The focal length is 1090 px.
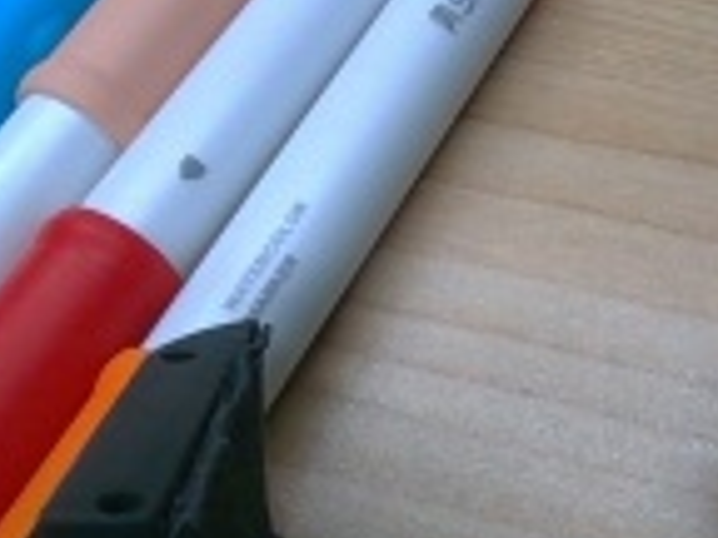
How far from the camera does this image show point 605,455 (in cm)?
11.4

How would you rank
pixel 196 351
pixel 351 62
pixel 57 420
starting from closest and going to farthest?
1. pixel 196 351
2. pixel 57 420
3. pixel 351 62

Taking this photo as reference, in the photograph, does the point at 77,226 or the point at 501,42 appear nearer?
the point at 77,226

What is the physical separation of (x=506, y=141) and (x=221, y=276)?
0.148ft

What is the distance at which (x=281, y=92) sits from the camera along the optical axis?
131 mm

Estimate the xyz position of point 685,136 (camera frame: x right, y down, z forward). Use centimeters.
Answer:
(4.2, -1.7, 13.8)

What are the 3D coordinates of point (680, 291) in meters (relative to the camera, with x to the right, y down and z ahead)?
(0.038, 0.003, 0.125)

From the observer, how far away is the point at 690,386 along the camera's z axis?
0.12 m

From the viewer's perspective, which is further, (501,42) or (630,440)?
(501,42)

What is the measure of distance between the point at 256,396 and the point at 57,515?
0.02 metres

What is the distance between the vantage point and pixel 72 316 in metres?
0.11

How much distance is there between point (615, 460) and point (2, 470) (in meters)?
0.06

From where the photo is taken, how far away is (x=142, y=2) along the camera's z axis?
0.14 m

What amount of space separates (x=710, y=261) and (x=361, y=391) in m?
0.04

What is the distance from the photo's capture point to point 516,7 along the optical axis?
14.4cm

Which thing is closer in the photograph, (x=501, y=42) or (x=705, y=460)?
(x=705, y=460)

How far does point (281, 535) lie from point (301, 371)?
0.79 inches

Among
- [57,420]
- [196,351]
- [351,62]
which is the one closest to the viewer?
[196,351]

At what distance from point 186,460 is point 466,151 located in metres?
0.08

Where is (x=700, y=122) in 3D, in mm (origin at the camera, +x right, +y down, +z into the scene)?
(44, -19, 139)

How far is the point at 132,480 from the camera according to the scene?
6.3 cm

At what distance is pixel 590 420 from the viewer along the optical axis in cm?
11.7

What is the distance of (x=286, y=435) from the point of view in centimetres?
12.1
